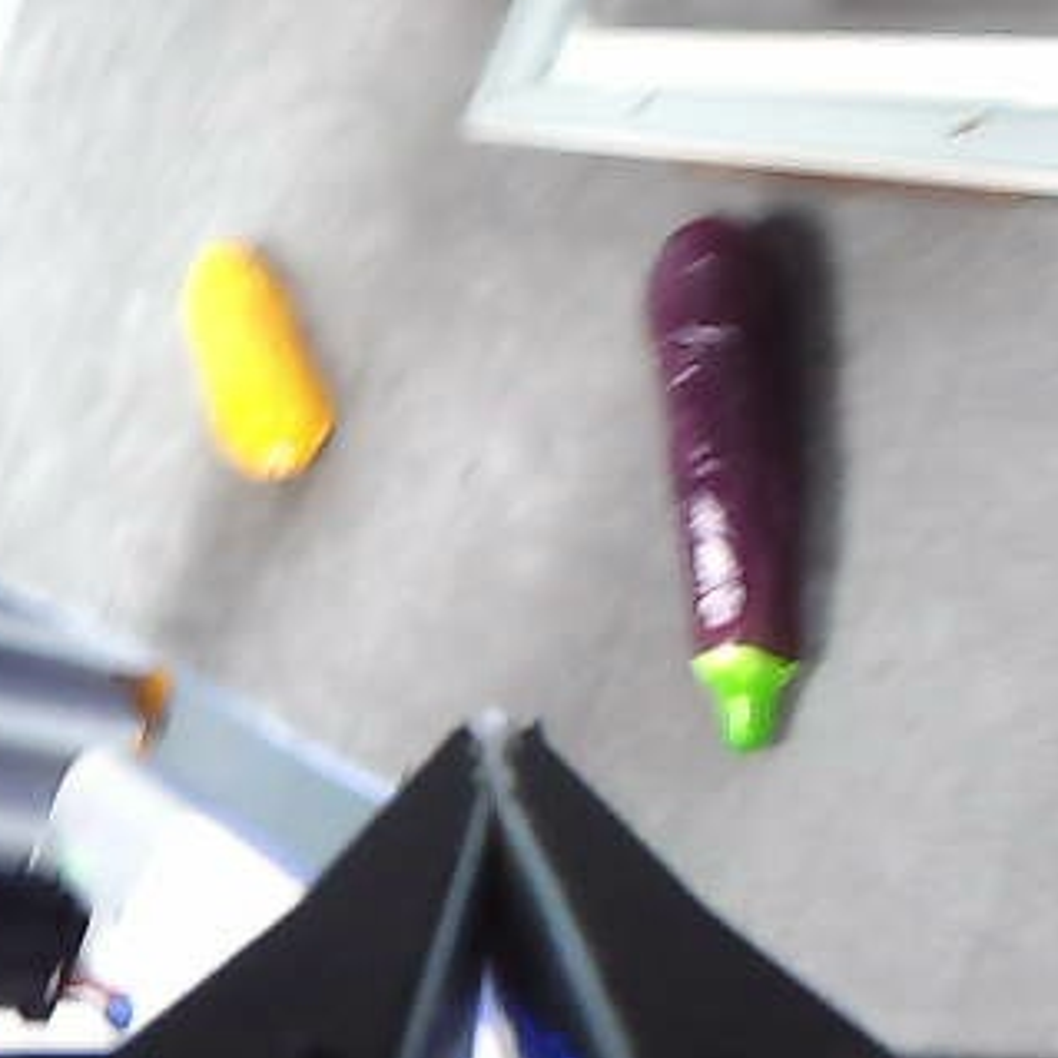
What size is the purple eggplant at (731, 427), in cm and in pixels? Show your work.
True span ≈ 16.3 cm
Endpoints: (706, 221), (770, 737)
Span in pixels = √((770 − 706)² + (737 − 221)²) = 520 px
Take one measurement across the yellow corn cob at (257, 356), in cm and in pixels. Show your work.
True span ≈ 4.6 cm
Endpoints: (201, 381), (302, 338)
Span in pixels = √((302 − 201)² + (381 − 338)²) = 110 px
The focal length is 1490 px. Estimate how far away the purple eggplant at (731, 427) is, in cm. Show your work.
Distance = focal length × true span ÷ span in pixels = 1490 × 16.3 ÷ 520 = 46.7 cm
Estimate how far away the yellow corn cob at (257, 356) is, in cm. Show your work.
Distance = focal length × true span ÷ span in pixels = 1490 × 4.6 ÷ 110 = 62.3 cm
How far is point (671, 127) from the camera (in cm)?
47.4
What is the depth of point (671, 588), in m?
0.485
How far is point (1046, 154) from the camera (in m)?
0.383
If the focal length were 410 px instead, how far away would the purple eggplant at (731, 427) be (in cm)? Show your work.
Distance = focal length × true span ÷ span in pixels = 410 × 16.3 ÷ 520 = 12.9 cm
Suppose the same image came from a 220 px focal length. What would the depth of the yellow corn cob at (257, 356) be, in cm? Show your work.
Distance = focal length × true span ÷ span in pixels = 220 × 4.6 ÷ 110 = 9.2 cm
